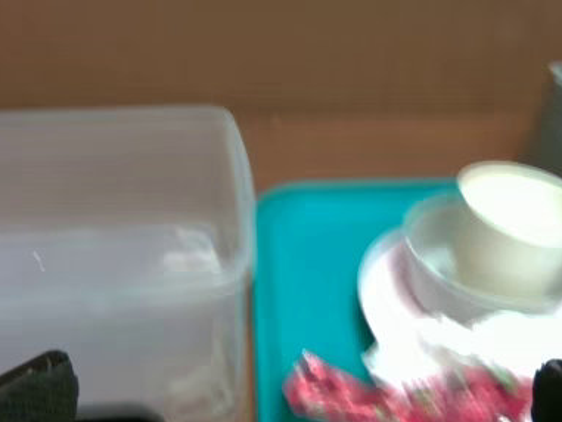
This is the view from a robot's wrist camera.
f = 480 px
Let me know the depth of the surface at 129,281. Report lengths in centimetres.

Depth: 35.3cm.

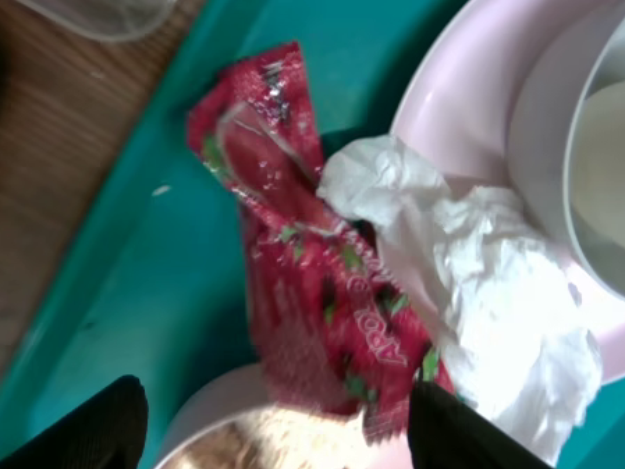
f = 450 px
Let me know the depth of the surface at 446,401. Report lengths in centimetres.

Depth: 8.2cm.

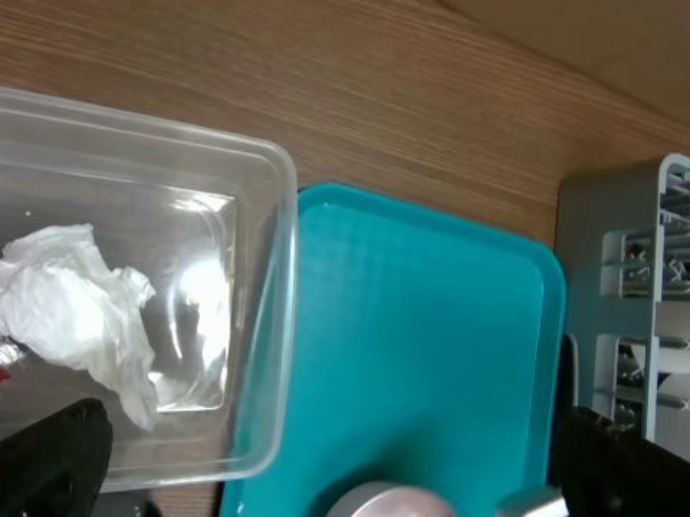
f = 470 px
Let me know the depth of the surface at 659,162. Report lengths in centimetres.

Depth: 41.4cm.

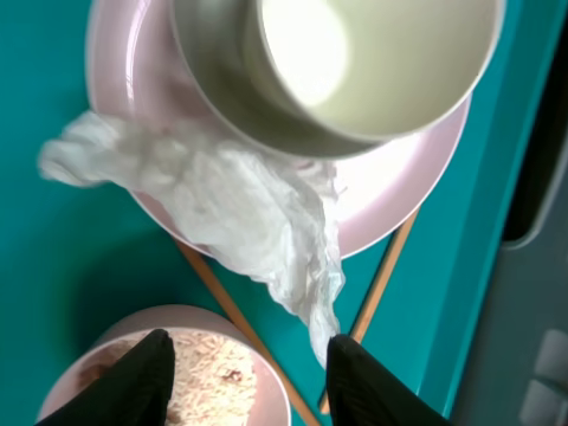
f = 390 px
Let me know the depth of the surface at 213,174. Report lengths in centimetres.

Depth: 15.4cm.

